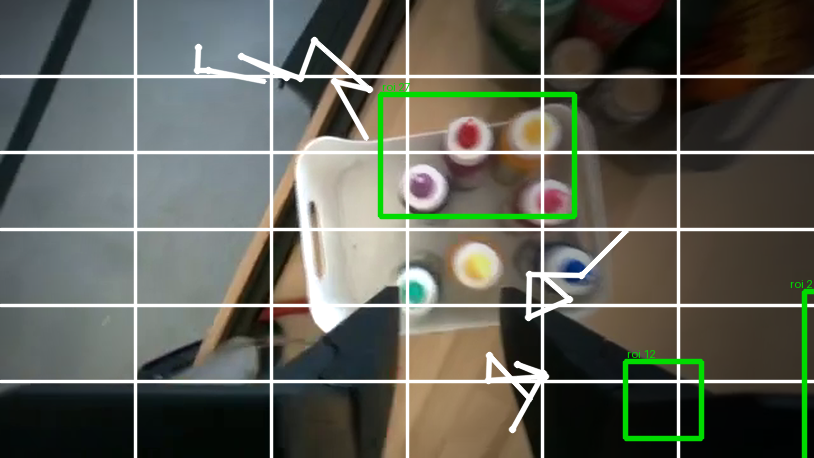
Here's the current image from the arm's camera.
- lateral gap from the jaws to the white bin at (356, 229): Left 6 cm
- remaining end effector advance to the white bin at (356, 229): 23 cm
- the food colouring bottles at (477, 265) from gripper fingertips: 13 cm
